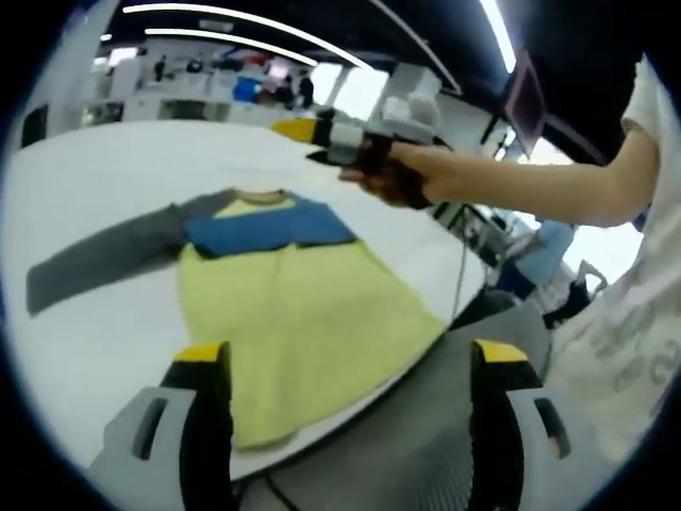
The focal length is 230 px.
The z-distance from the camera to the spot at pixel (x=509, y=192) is 0.201 m.
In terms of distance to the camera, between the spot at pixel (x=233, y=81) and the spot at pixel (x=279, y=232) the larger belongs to the spot at pixel (x=233, y=81).
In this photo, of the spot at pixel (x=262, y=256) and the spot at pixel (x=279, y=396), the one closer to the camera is the spot at pixel (x=279, y=396).
